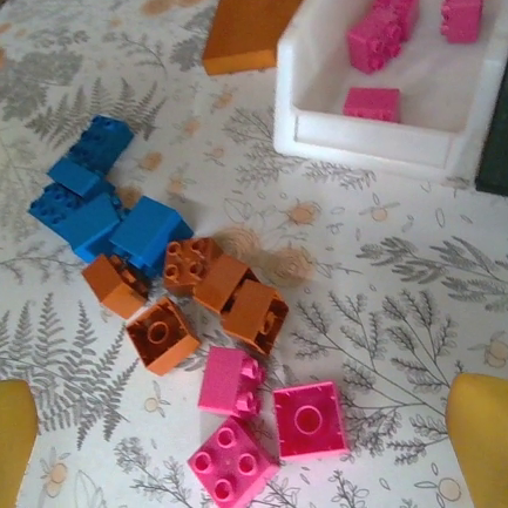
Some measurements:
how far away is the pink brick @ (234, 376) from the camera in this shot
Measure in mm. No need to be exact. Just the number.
230

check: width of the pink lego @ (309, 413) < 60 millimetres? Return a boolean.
True

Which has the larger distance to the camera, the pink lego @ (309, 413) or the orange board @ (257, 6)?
orange board

